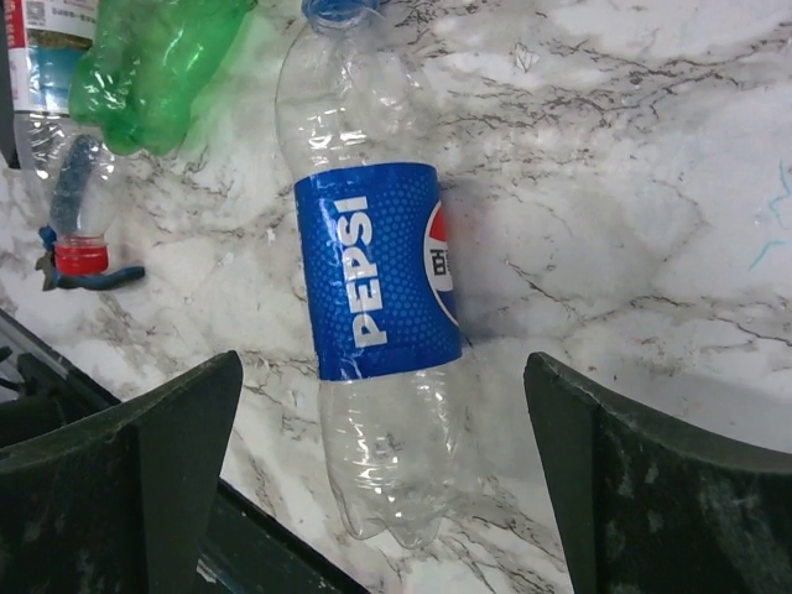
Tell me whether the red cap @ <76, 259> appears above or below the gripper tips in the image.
Above

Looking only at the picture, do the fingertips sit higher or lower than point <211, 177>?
Lower

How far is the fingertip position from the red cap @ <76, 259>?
About 28.7 centimetres

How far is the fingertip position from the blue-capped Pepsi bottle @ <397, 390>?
About 3.4 centimetres

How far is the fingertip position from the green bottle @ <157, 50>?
About 20.3 centimetres

